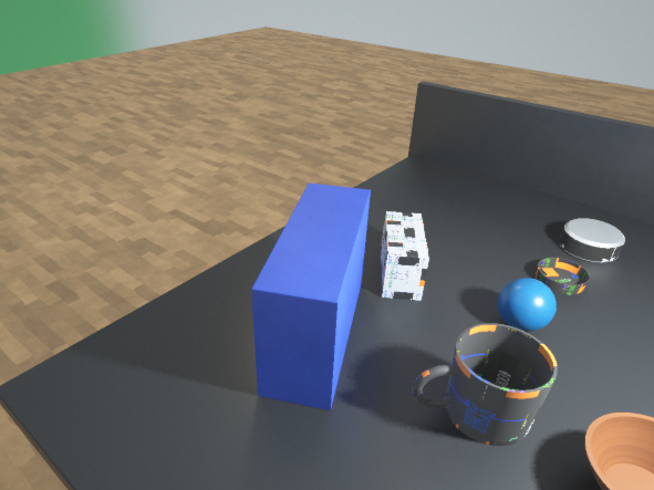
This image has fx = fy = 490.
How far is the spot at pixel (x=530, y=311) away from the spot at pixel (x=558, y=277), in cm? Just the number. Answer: 17.0
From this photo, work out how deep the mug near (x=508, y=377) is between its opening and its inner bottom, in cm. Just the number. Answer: 7.9
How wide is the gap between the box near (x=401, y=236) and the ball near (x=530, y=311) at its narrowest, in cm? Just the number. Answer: 9.3
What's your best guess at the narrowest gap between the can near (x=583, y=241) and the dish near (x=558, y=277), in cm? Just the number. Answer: 4.1
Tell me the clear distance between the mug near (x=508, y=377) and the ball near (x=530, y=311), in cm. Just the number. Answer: 8.4
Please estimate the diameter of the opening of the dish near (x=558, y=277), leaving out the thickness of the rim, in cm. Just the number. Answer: 6.6
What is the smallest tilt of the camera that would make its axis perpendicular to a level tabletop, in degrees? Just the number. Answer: 57
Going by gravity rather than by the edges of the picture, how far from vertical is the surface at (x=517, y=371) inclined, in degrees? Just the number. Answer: 2
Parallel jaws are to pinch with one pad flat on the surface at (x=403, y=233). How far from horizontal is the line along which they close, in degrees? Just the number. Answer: 90
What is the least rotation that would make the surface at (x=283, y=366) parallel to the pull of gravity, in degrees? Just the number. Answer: 0
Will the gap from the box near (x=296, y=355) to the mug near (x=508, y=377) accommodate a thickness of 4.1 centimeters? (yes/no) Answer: yes
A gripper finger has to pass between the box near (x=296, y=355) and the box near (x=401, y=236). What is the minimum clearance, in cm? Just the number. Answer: 2.9
